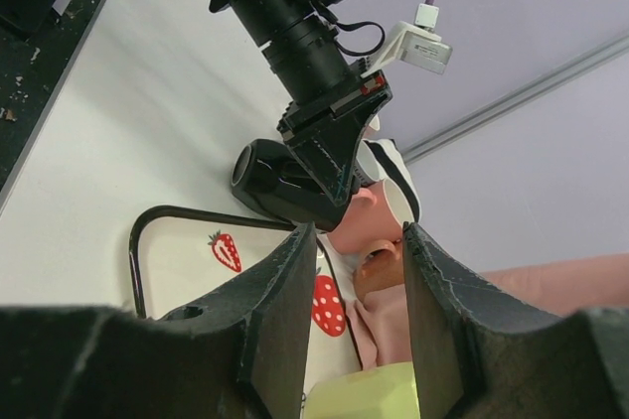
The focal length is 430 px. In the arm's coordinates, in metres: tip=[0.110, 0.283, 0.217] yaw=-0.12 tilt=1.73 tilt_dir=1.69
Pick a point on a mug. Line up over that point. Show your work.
Mug: pixel (379, 210)
Where the gripper would land: (16, 401)
Gap right in the picture ≈ 0.207 m
Gap up in the picture ≈ 0.309 m
Picture right, in the arm's axes = (cos(yaw), sin(yaw)) = (cos(-0.12), sin(-0.12)) = (0.993, -0.120)
Picture up, in the arm's axes = (-sin(yaw), cos(yaw)) = (0.120, 0.993)
Move = gap right * picture right + gap up * picture up = 0.207 * (0.993, -0.120) + 0.309 * (0.120, 0.993) = (0.243, 0.282) m
Target = tip + move = (0.110, 0.283) + (0.243, 0.282) = (0.353, 0.565) m
Distance to move = sqrt(0.243^2 + 0.282^2) = 0.372 m
Lined up before the move (within 0.02 m)? 0.372 >= 0.02, so no
